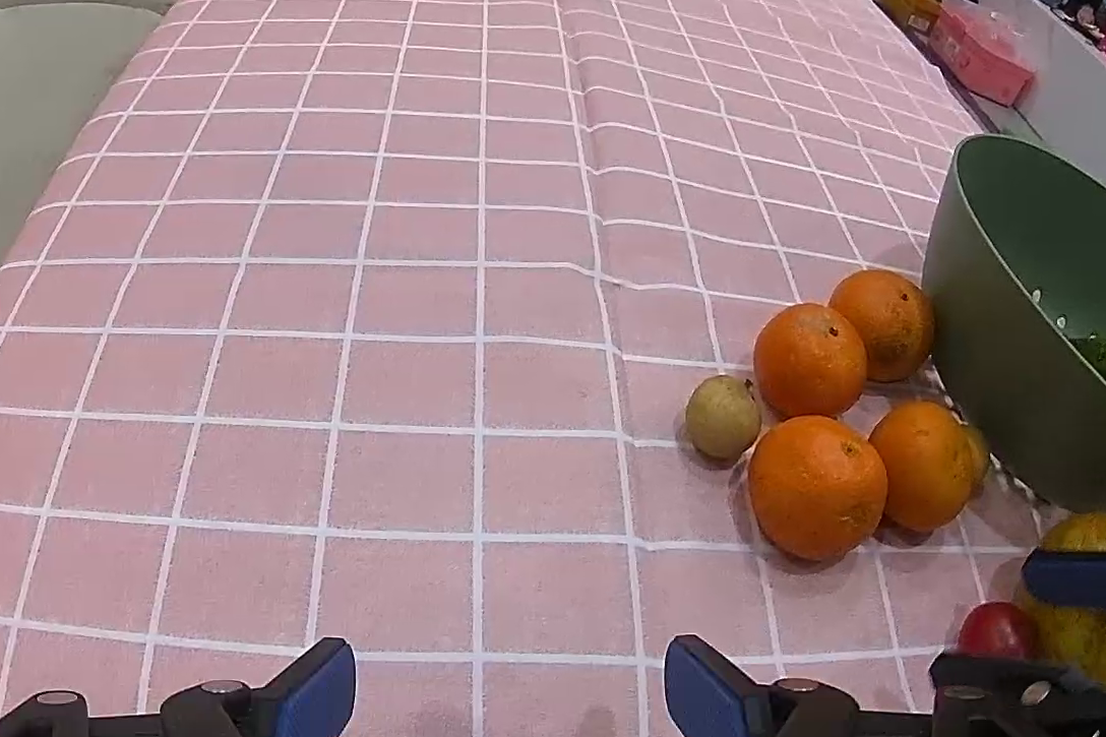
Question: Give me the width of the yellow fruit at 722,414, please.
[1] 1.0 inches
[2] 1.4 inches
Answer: 1

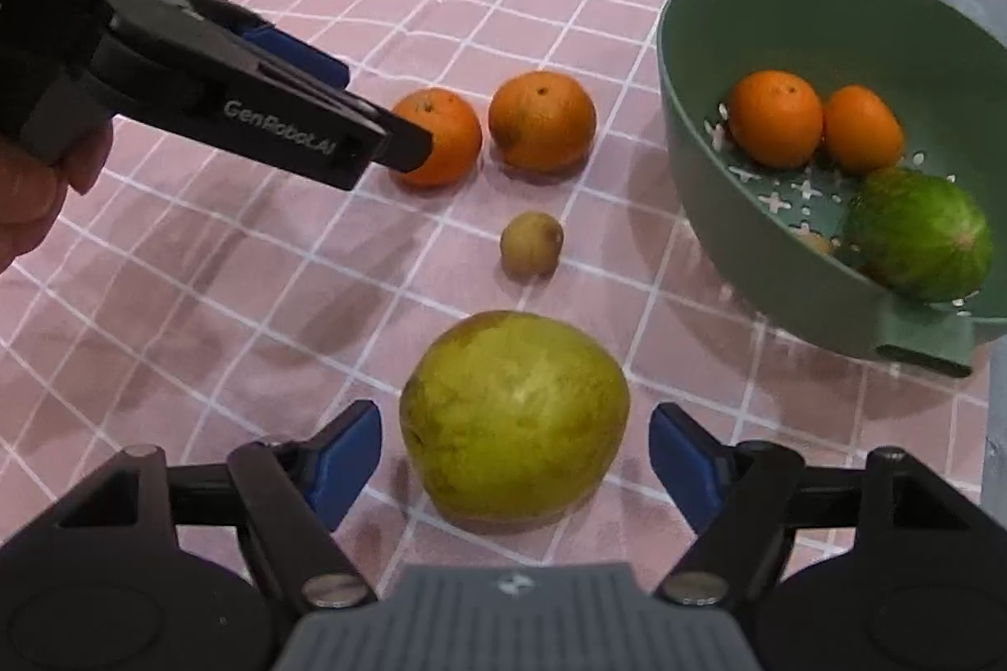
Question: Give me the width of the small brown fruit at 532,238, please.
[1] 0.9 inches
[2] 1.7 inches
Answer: 1

